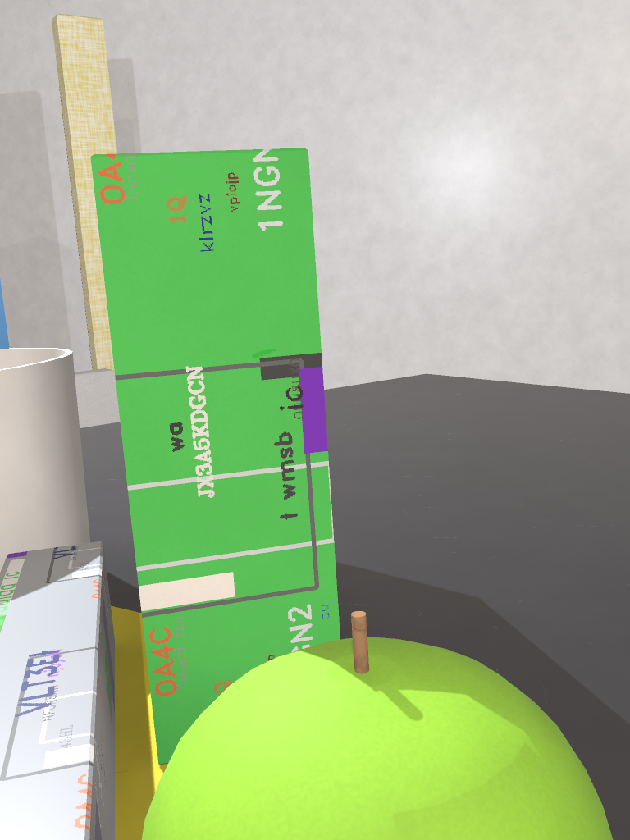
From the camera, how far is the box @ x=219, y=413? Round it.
Somewhere near 23 centimeters.
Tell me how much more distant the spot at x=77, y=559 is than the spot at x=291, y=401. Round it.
7 centimeters more distance.
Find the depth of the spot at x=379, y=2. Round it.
About 262 centimeters.
